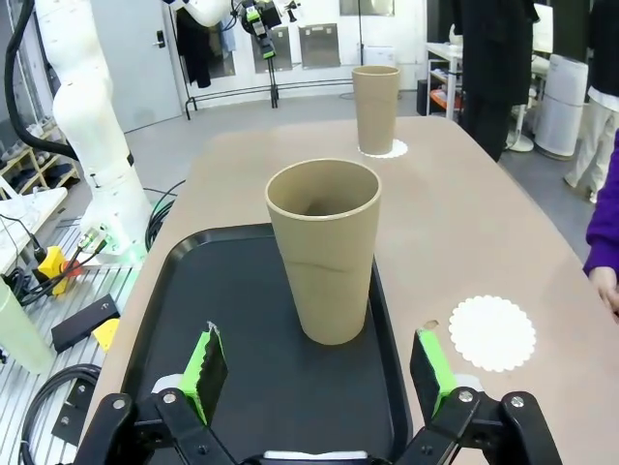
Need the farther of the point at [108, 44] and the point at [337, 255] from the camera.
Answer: The point at [108, 44]
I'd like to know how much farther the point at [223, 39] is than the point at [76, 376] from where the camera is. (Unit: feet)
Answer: Roughly 8.7 ft
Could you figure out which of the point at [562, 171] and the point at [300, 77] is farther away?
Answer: The point at [300, 77]
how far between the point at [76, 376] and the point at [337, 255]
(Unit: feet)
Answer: Roughly 1.6 ft
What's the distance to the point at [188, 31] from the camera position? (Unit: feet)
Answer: Roughly 9.7 ft
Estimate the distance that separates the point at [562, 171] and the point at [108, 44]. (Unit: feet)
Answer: Roughly 15.0 ft
